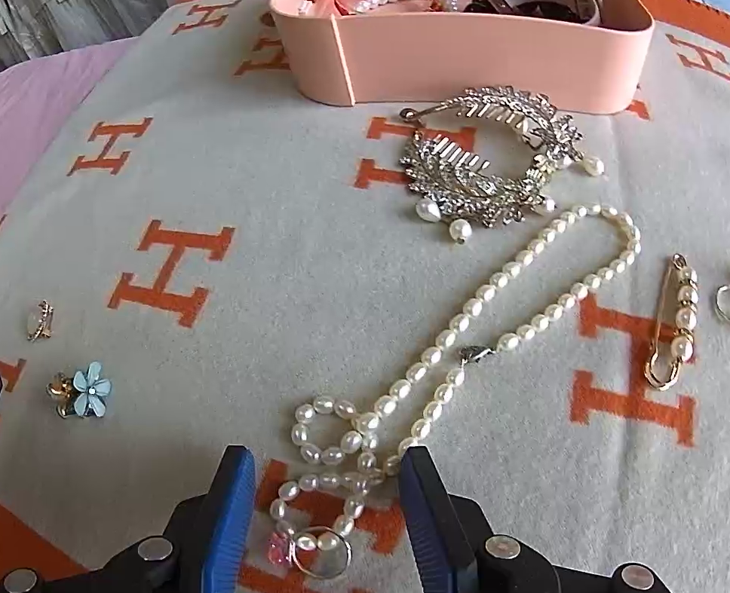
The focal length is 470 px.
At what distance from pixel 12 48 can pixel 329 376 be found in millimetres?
1944

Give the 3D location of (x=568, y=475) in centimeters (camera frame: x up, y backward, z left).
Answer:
(-4.9, -11.7, -6.0)

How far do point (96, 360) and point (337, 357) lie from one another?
97 mm

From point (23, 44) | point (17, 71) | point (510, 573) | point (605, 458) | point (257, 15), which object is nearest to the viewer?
point (510, 573)

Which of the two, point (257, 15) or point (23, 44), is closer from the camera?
point (257, 15)

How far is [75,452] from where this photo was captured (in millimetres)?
140

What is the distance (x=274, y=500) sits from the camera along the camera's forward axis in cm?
12.5

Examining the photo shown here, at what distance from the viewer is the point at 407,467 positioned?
0.109 m

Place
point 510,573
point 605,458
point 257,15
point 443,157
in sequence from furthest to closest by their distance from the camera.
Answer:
point 257,15 > point 443,157 > point 605,458 > point 510,573

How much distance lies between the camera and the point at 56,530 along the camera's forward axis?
12.6cm

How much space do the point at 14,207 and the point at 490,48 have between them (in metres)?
0.275

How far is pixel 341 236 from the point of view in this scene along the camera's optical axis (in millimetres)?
167

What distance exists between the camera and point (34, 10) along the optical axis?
3.377 feet

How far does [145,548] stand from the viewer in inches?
2.70

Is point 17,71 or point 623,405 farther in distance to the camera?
point 17,71

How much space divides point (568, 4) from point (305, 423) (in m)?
0.251

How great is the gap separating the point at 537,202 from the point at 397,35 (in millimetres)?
88

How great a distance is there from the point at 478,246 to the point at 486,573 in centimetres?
11.1

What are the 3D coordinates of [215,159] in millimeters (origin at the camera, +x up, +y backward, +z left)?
(65, -201, 68)

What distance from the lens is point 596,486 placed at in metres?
0.114

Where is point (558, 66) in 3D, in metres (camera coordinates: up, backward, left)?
(0.099, -0.168, -0.083)

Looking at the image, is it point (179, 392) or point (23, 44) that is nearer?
point (179, 392)

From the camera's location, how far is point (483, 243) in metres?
0.158
